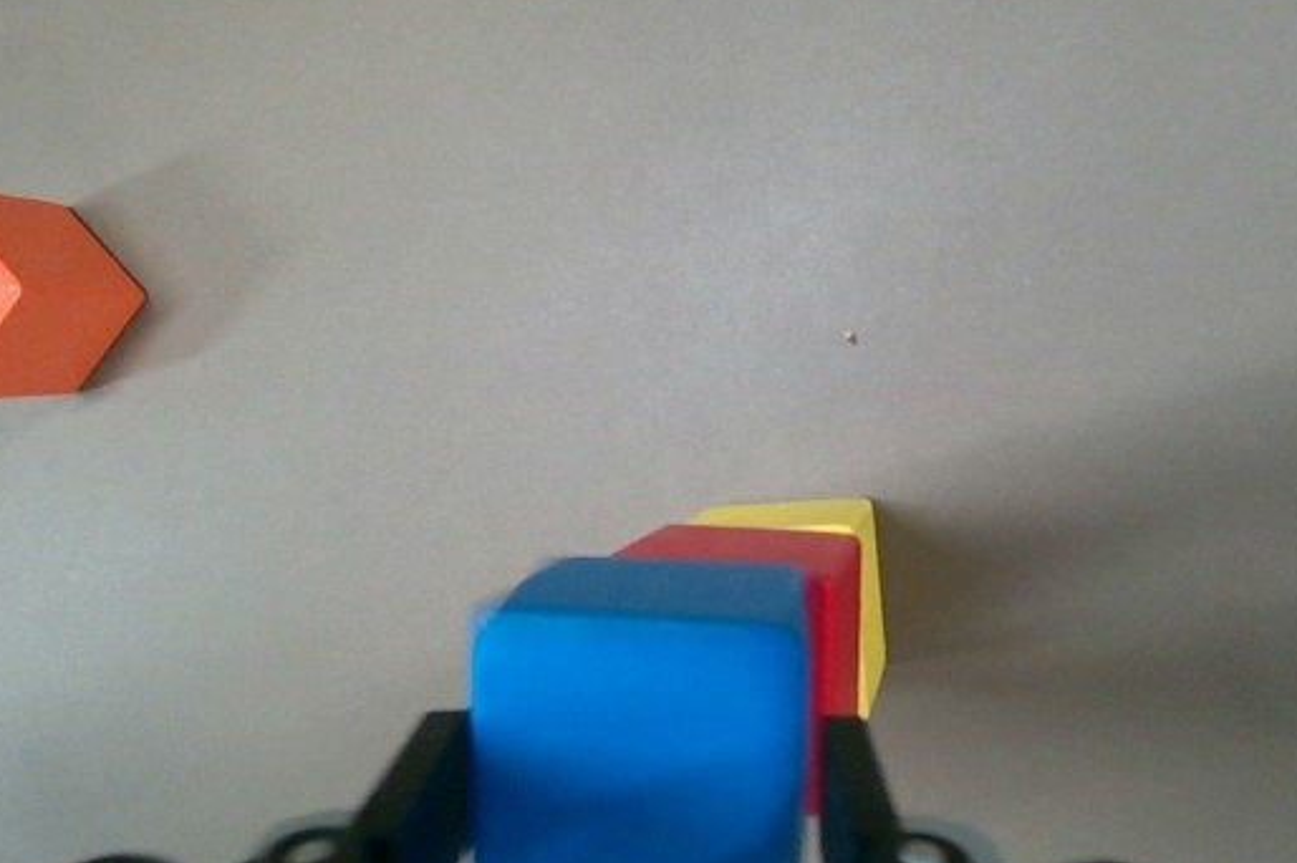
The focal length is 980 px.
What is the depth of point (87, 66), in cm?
34.6
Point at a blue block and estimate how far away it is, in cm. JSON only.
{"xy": [639, 753], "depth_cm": 13.5}
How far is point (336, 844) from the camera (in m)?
0.114
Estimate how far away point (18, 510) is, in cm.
36.6
